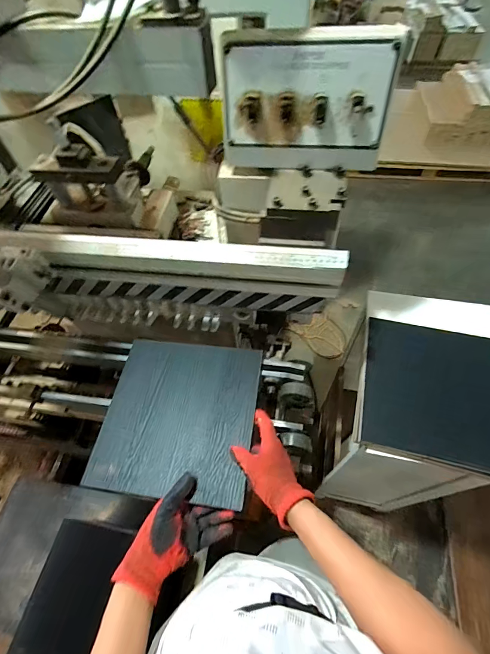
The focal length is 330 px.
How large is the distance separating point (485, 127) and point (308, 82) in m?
2.490

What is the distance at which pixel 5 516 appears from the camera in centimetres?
106.5

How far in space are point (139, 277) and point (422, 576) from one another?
1434 millimetres

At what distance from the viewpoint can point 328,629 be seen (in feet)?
1.071

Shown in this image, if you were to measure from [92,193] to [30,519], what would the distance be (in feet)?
3.352

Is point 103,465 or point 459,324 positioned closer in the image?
point 103,465

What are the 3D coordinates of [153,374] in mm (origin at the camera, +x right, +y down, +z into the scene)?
(-178, 92, 646)

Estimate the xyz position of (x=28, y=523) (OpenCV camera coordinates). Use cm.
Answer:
(-68.6, 62.4, 105.6)

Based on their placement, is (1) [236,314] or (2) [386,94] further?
(1) [236,314]

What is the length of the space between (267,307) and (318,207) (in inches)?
8.25

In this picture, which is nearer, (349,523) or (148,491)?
(148,491)

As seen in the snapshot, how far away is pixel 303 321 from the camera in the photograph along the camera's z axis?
1.703m

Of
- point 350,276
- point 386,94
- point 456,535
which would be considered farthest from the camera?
point 350,276

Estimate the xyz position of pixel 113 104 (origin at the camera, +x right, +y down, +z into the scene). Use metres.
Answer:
(-0.595, -1.005, 1.505)

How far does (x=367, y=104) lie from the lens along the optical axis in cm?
44.2

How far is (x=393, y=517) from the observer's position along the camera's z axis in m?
1.307

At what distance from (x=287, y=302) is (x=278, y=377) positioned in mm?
152

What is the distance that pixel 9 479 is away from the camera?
1.321 metres

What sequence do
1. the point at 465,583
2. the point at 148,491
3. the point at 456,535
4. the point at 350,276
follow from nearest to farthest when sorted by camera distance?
the point at 148,491, the point at 465,583, the point at 456,535, the point at 350,276

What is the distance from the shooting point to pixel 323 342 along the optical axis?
1.748 metres

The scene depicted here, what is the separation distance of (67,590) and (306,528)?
0.756m

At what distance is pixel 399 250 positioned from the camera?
6.860 feet

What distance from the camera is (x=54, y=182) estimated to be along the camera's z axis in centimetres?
76.4
